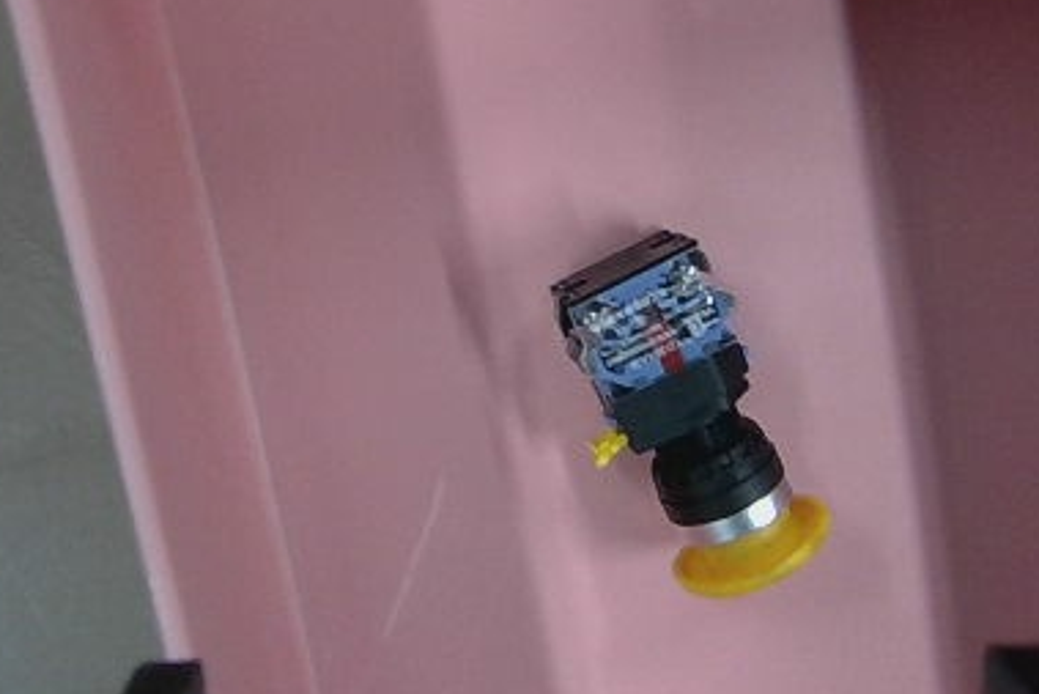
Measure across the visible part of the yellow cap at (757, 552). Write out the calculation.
Physical size ~ 3.6 cm
Edges: (685, 586), (830, 519)
Apparent size = sqrt((830 - 685)**2 + (586 - 519)**2) = 160 px
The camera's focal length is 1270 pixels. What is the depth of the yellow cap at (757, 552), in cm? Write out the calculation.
Depth = focal length * physical size / apparent size = 1270 * 3.6 / 160 = 28.6 cm
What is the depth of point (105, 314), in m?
0.195
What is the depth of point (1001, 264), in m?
0.317
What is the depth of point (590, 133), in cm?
29.9
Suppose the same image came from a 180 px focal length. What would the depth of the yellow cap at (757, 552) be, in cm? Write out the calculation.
Depth = focal length * physical size / apparent size = 180 * 3.6 / 160 = 4.0 cm
